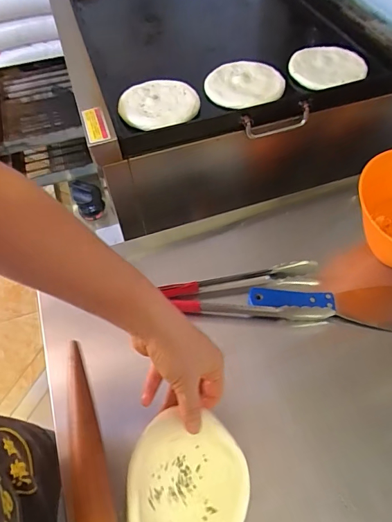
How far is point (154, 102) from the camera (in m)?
0.647
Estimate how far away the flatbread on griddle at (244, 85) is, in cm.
69.7
